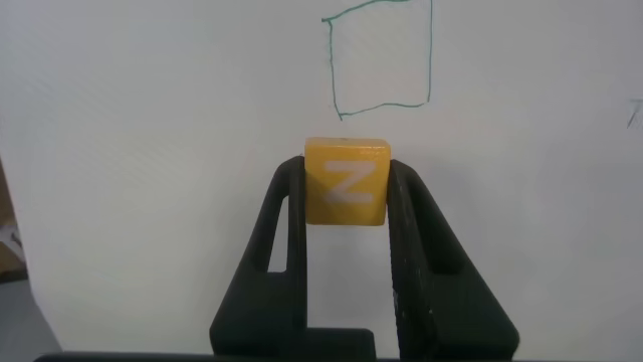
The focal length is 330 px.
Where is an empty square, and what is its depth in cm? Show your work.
Position in the image: (381, 55)
Edges: (329, 63), (431, 49)
Span in pixels = sqrt((431 - 329)**2 + (63 - 49)**2) = 103 px
Physical span ~ 4.9 cm
Distance from the camera = focal length * physical span / span in pixels = 330 * 4.9 / 103 = 15.7 cm
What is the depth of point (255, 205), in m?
0.18
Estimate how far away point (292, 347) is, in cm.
6.4
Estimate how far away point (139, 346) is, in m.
0.21
